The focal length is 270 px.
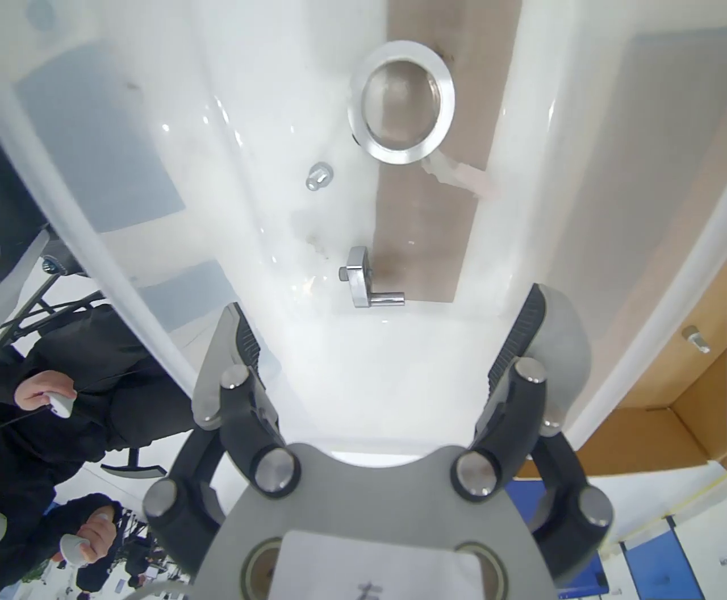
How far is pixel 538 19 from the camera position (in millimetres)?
111

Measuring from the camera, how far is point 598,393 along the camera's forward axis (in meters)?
0.119

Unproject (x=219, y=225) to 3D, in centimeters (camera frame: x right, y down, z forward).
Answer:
(-10.3, -4.2, 17.8)

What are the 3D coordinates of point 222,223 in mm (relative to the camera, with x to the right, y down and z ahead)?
(-101, -43, 176)

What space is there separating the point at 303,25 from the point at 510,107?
10.6 cm

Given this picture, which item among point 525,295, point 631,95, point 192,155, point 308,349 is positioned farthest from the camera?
point 308,349

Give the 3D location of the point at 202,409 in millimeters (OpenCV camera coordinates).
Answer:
(-52, 37, 79)

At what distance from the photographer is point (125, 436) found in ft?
2.416

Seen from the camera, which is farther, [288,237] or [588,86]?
[288,237]

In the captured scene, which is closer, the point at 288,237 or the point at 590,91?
the point at 590,91

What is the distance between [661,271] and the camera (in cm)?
9.3

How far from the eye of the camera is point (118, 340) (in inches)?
23.79

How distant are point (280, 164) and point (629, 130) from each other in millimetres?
181

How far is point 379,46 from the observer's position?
0.386 ft

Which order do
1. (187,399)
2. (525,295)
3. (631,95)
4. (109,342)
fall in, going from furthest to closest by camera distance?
(187,399) → (109,342) → (525,295) → (631,95)

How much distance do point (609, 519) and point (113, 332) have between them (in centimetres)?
86.6

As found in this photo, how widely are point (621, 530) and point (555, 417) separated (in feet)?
18.055

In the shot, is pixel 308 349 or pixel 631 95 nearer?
pixel 631 95

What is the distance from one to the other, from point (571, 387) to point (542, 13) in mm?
153

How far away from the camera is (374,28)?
11.6 cm

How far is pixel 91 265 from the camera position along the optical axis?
0.263 ft

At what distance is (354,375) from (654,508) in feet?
15.202

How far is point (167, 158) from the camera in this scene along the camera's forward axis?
5.94 inches
